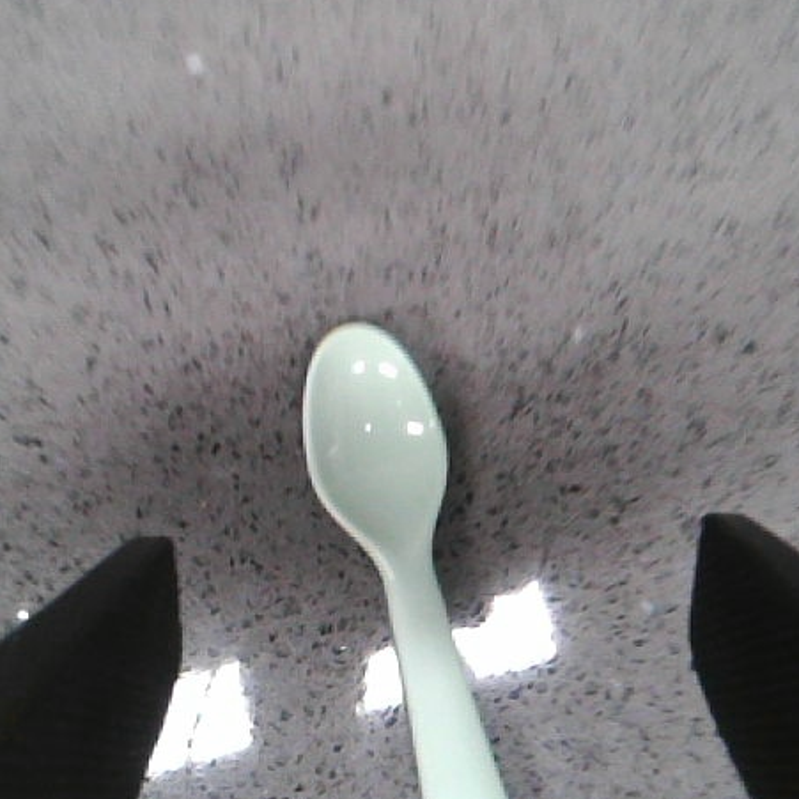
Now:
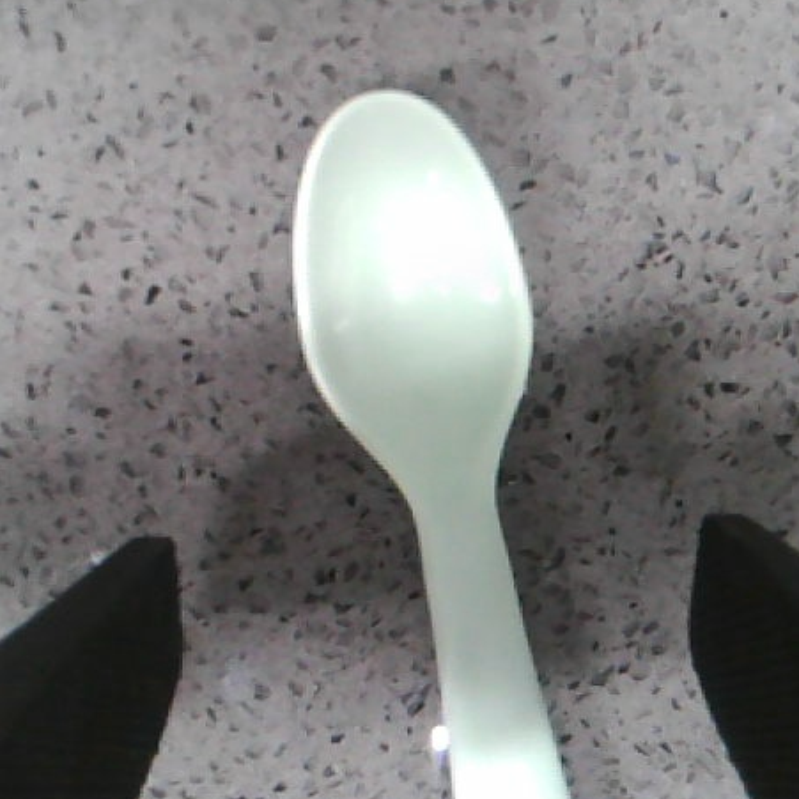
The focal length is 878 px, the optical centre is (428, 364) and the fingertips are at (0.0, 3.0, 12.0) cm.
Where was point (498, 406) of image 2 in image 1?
[430, 503]
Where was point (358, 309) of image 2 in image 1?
[342, 442]
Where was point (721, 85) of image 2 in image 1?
[547, 311]
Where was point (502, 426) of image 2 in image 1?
[433, 517]
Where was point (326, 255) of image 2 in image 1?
[323, 412]
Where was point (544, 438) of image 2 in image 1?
[461, 527]
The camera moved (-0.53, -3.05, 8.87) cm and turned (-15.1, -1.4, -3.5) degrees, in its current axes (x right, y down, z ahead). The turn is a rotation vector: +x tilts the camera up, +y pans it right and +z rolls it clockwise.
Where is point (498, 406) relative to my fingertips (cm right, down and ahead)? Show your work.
In image 1: (430, 503)
Lens distortion: small
With the camera's turn undone = (430, 503) rotated by (15.1, 1.4, 3.5) degrees = (450, 271)
Disparity in y = 271 - 406 = -135 px
Pixels from centre = 271 - 364 = -93 px
Depth = (focal length · move down - pixels from centre · move ahead) / disparity = (878 · (-3.05) - (-93) · 8.87) / (-135) = (-2677.9 - (-824.91)) / (-135) = -1852.99 / (-135) = 13.7 cm
Right of the camera = (x - centre x) · depth / focal length = (498 - 428) · 13.7 / 878 = 1.1 cm
Down from the camera = (y - centre y) · depth / focal length = (406 - 364) · 13.7 / 878 = 0.7 cm
From the fingertips = (right, down, depth) - fingertips = (1.1, 0.7, 13.7) - (0.0, 3.0, 12.0) = (1.1, -2.3, 1.7) cm
Would the fingertips close on that exact spot? no
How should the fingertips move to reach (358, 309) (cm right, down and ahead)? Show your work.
In image 1: (342, 442)
Lens distortion: small
With the camera's turn undone = (342, 442) rotated by (15.1, 1.4, 3.5) degrees = (365, 204)
Disparity in y = 204 - 309 = -105 px
Pixels from centre = 204 - 364 = -160 px
Depth = (focal length · move down - pixels from centre · move ahead) / disparity = (878 · (-3.05) - (-160) · 8.87) / (-105) = (-2677.9 - (-1419.2)) / (-105) = -1258.7 / (-105) = 12.0 cm
Right of the camera = (x - centre x) · depth / focal length = (358 - 428) · 12.0 / 878 = -1.0 cm
Down from the camera = (y - centre y) · depth / focal length = (309 - 364) · 12.0 / 878 = -0.8 cm
From the fingertips = (right, down, depth) - fingertips = (-1.0, -0.8, 12.0) - (0.0, 3.0, 12.0) = (-1.0, -3.8, 0.0) cm
Would the fingertips close on that exact spot? no
